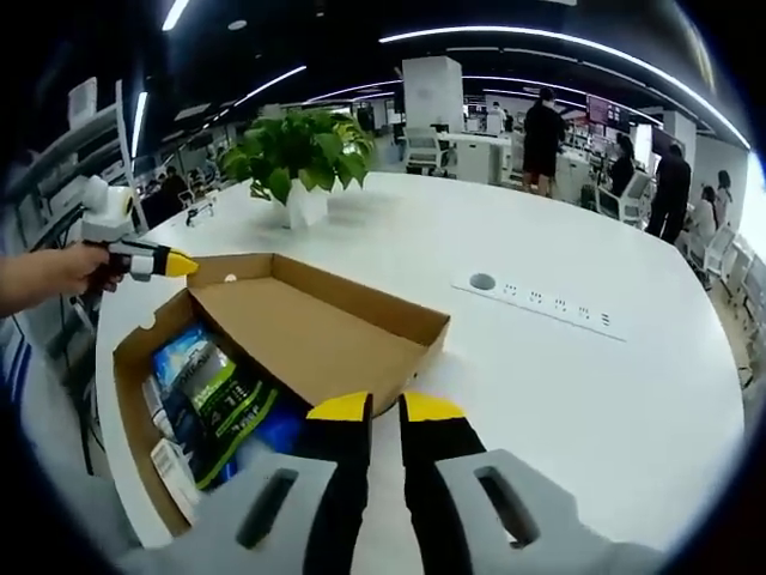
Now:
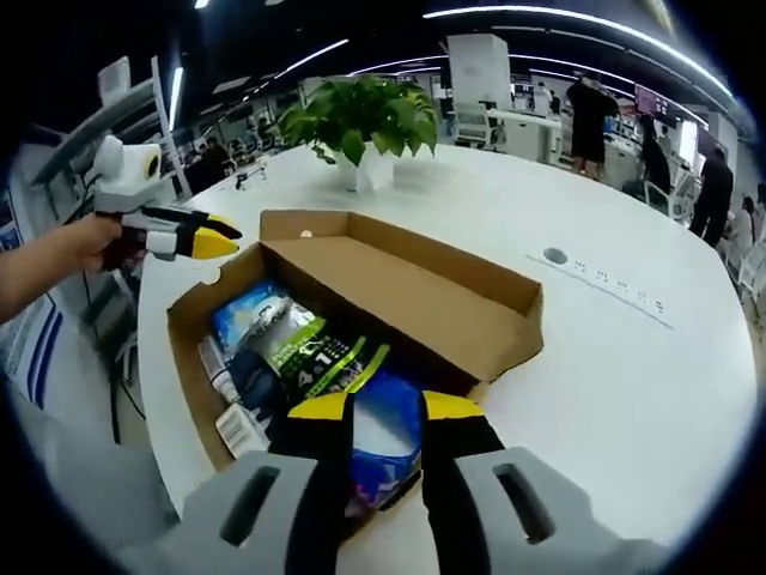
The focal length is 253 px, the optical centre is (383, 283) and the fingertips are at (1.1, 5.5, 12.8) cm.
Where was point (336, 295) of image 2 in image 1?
[237, 343]
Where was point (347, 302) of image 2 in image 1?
[244, 350]
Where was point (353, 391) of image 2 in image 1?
[248, 432]
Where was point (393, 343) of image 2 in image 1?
[280, 389]
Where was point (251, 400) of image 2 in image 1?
[180, 436]
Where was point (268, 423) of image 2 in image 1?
[192, 455]
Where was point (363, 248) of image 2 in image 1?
[285, 289]
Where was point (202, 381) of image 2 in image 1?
[144, 418]
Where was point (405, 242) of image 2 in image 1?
[322, 283]
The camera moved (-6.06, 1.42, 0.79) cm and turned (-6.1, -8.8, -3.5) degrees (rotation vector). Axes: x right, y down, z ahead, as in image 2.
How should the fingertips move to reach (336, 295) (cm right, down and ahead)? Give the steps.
In image 1: (237, 343)
Lens distortion: too large to triangulate
Depth by eye ≈ 20.1 cm
Right of the camera = (x - centre x) * depth / focal length = (336 - 383) * 20.1 / 253 = -3.7 cm
Down from the camera = (y - centre y) * depth / focal length = (295 - 283) * 20.1 / 253 = 1.0 cm
Offset = (right, down, depth) - fingertips = (-3.7, 1.0, 20.1) - (1.1, 5.5, 12.8) = (-4.8, -4.5, 7.3) cm
Is that point where the fingertips would close? no
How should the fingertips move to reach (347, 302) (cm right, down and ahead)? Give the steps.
In image 1: (244, 350)
Lens distortion: too large to triangulate
Depth by eye ≈ 19.2 cm
Right of the camera = (x - centre x) * depth / focal length = (347 - 383) * 19.2 / 253 = -2.7 cm
Down from the camera = (y - centre y) * depth / focal length = (302 - 283) * 19.2 / 253 = 1.4 cm
Offset = (right, down, depth) - fingertips = (-2.7, 1.4, 19.2) - (1.1, 5.5, 12.8) = (-3.8, -4.1, 6.4) cm
Is that point where the fingertips would close? no
